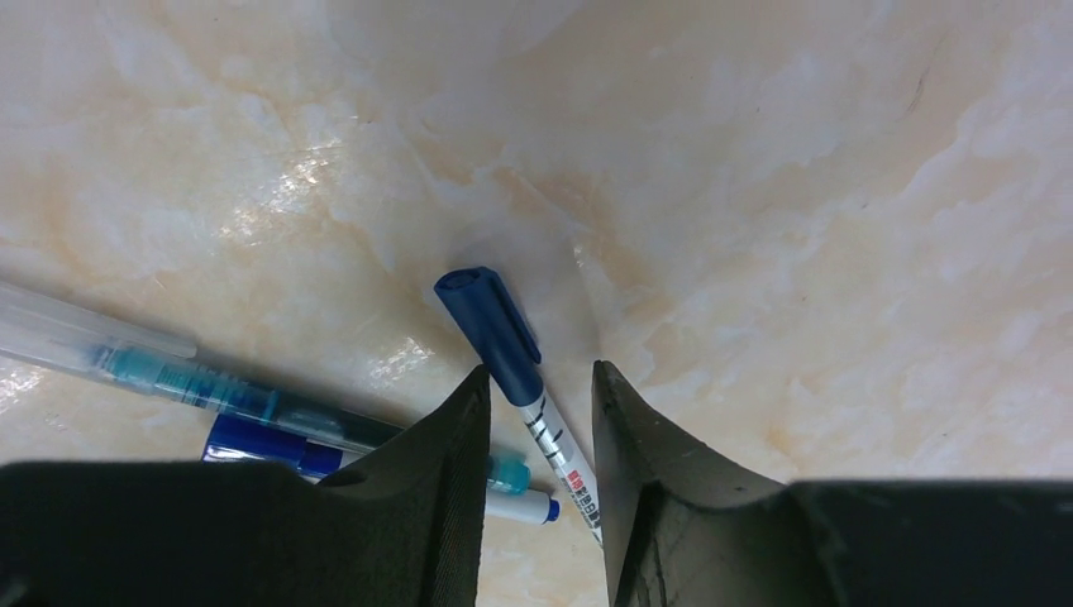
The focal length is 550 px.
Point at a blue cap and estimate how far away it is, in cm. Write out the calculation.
Location: (471, 290)
Opposite edges: (474, 348), (520, 317)
Size in the image = sqrt((520 - 474)**2 + (348 - 317)**2) = 55 px
Actual size ~ 1.4 cm
Distance = focal length * actual size / size in the image = 550 * 1.4 / 55 = 14.0 cm
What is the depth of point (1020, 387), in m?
0.19
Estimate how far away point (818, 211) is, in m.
0.14
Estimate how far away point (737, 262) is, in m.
0.15
